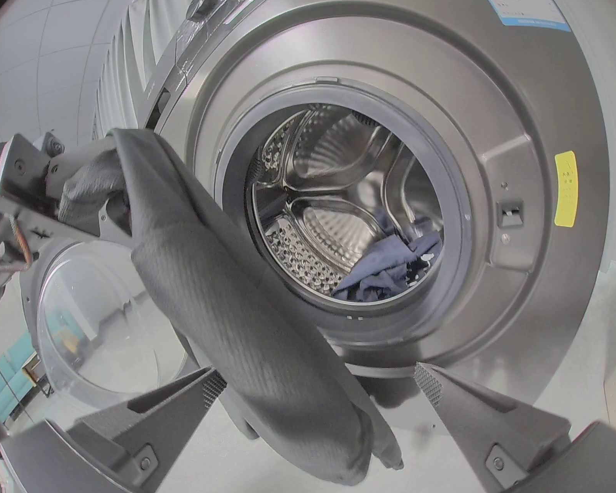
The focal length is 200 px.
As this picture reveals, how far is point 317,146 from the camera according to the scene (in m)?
0.48

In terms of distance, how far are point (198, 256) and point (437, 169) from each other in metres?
0.16

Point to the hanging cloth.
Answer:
(256,332)

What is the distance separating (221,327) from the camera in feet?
0.23

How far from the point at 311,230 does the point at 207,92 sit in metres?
0.44

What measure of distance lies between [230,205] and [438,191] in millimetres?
264

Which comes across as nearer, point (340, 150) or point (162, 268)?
point (162, 268)

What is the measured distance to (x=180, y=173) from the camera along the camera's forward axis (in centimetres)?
10.1

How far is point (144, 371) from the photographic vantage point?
27.3cm

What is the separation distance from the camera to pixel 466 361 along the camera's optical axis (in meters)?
0.17

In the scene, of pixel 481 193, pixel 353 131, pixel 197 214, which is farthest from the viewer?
pixel 353 131

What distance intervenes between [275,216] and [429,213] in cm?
39.3

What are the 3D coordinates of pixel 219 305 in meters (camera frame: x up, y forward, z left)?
(-0.023, 0.074, 0.035)

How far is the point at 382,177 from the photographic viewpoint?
1.331 ft

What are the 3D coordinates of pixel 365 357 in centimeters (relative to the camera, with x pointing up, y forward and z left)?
(-16.3, 26.1, -8.5)

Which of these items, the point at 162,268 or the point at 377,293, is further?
the point at 377,293

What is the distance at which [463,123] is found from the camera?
0.11m

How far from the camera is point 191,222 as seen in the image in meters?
0.09
